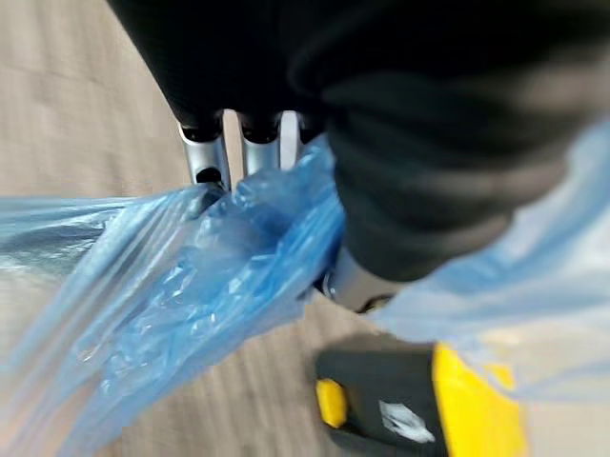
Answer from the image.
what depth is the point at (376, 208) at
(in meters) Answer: 0.067 m
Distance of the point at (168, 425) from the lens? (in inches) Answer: 23.6 in
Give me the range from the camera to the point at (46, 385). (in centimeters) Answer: 13.7 cm
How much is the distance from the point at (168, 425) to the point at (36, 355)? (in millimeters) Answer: 573 mm
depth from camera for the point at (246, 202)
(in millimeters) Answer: 116 mm
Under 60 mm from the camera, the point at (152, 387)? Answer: Nope
